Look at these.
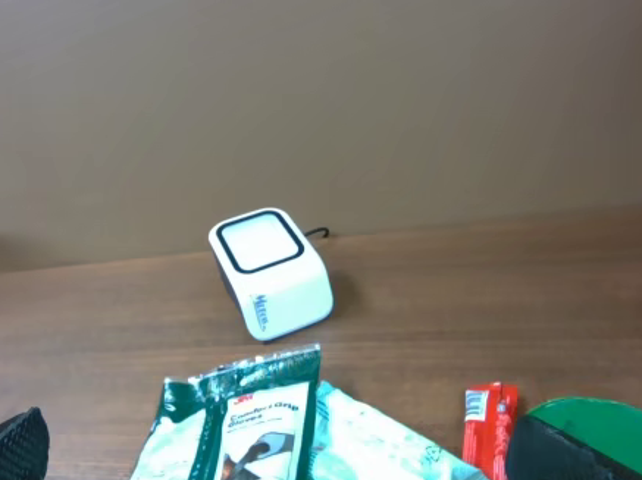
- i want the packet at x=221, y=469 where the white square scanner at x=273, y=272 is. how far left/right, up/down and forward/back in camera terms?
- 3.1 centimeters to the right; 11.8 centimeters up; 15.1 centimeters forward.
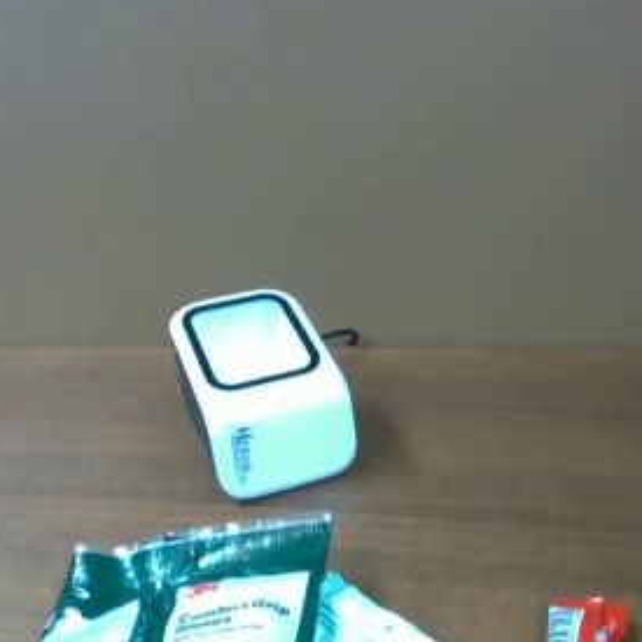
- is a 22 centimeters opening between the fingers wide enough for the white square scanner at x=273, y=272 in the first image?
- Yes.
